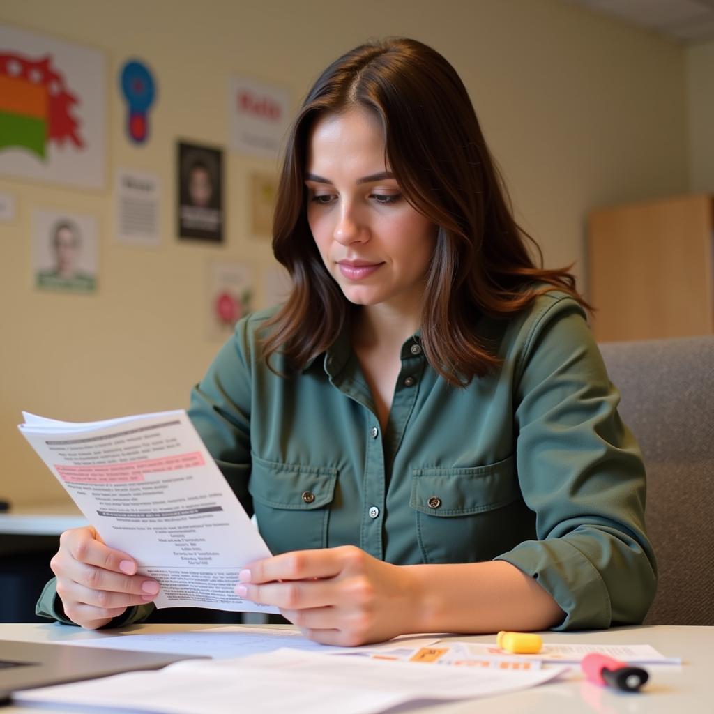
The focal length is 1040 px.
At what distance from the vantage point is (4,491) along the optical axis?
282 centimetres

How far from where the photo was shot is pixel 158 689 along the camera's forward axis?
29.1 inches

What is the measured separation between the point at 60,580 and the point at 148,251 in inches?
83.4

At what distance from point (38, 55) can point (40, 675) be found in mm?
2454

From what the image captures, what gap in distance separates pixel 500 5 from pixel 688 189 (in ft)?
4.95

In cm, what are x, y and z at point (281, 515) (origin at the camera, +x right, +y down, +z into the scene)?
(-10, 21, 139)

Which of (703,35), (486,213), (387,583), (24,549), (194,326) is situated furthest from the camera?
(703,35)

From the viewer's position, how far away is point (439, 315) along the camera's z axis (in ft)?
4.50

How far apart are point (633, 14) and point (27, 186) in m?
3.10

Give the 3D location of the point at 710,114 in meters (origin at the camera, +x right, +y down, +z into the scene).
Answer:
(1.74, -1.20, 5.16)

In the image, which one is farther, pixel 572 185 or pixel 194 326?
pixel 572 185

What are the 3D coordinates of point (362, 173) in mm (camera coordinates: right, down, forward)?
(6, -227, 1297)

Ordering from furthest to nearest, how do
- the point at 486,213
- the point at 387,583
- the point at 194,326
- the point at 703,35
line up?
the point at 703,35, the point at 194,326, the point at 486,213, the point at 387,583

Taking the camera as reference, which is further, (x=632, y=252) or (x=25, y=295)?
(x=632, y=252)

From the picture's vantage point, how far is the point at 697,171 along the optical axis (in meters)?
5.21

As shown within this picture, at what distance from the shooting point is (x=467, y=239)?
53.2 inches

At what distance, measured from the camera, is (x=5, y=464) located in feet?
9.27

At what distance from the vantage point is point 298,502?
4.53ft

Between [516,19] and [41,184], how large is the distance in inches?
93.7

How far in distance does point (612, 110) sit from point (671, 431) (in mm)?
3698

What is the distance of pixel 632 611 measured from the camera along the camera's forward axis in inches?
43.6

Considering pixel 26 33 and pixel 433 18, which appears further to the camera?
pixel 433 18

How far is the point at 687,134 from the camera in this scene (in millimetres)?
5262
